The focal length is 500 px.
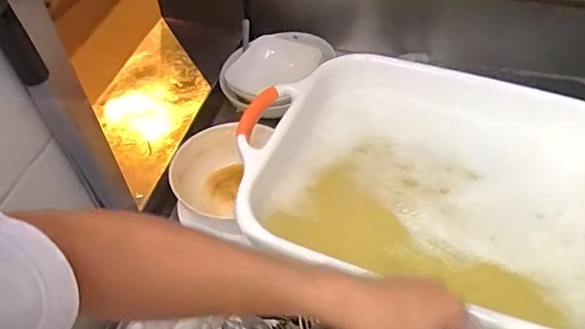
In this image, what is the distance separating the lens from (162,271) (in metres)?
0.357

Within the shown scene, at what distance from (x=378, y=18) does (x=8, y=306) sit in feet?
2.809

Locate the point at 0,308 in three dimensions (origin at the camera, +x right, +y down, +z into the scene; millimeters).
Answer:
(-135, 67, 236)

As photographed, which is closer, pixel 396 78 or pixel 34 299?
pixel 34 299

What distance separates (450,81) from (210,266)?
1.552ft

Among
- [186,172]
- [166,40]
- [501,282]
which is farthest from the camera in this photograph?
[166,40]

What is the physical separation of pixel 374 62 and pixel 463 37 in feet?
1.142

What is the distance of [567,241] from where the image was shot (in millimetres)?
561

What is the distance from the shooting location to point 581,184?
58.3 cm

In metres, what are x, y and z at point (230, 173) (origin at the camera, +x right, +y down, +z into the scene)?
(-0.097, 0.014, 0.792)

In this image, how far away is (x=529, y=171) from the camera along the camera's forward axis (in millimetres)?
616

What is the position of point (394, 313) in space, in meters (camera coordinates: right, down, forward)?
(0.079, 0.116, 0.381)

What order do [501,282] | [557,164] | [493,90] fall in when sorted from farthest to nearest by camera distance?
1. [493,90]
2. [557,164]
3. [501,282]

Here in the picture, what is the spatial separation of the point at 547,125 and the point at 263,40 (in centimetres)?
52.5

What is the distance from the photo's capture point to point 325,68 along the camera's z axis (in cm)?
70.6

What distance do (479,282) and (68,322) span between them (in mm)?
432

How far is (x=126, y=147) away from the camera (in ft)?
2.641

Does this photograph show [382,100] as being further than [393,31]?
No

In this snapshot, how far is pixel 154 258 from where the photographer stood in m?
0.356

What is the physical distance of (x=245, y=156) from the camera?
59.2cm

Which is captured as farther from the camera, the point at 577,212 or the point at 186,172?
the point at 186,172

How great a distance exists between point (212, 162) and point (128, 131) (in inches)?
6.14

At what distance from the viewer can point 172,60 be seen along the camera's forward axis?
37.03 inches
